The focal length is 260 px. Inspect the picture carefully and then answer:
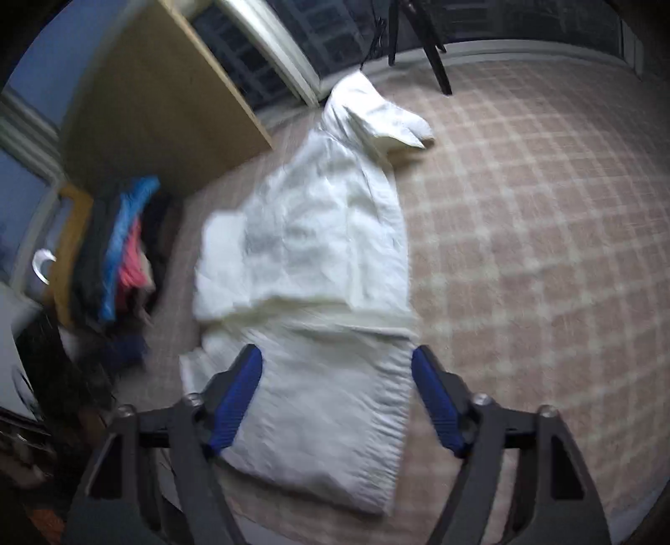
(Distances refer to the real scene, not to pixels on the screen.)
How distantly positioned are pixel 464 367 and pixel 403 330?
6.0cm

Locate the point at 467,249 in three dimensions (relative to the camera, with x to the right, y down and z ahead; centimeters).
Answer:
(11.6, -2.6, 20.4)

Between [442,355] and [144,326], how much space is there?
1.693 feet

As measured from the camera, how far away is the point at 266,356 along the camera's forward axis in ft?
0.82

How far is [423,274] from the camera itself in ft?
0.71

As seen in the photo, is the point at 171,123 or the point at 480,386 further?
the point at 171,123

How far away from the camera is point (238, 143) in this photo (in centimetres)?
39.2

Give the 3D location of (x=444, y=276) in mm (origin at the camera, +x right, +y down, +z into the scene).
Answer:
(93, -3, 206)

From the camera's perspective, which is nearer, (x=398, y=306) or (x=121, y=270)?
(x=398, y=306)

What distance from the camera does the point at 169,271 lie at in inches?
17.02

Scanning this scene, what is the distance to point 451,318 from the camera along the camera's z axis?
0.19 m

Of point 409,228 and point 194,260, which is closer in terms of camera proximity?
point 409,228

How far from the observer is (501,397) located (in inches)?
5.89

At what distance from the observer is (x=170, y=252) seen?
17.51 inches

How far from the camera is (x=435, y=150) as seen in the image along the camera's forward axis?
26.0 centimetres

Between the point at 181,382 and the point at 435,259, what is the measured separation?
1.206 ft

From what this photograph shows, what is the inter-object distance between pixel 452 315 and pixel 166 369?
1.364ft

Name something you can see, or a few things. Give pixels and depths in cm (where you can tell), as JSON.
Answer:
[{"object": "white hooded cloth garment", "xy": [318, 268]}, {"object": "tan wooden board", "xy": [159, 97], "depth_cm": 26.7}]
